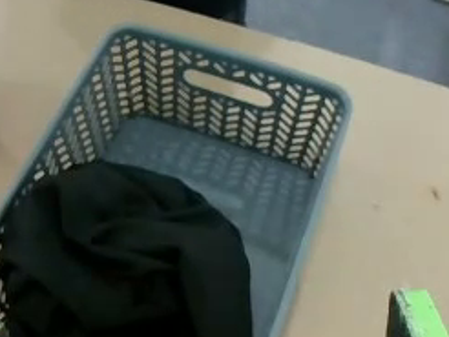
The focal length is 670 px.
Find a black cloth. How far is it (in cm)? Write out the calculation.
Pixel: (125, 272)
Opposite edges: (3, 283), (249, 272)
Apparent size = sqrt((249 - 3)^2 + (283 - 272)^2) = 246 px
Real size: about 18.0 cm
Distance from the camera = focal length * real size / apparent size = 670 * 18.0 / 246 = 49.0 cm
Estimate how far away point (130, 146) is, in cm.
64.5
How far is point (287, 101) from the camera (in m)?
0.573
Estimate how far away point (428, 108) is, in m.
0.696
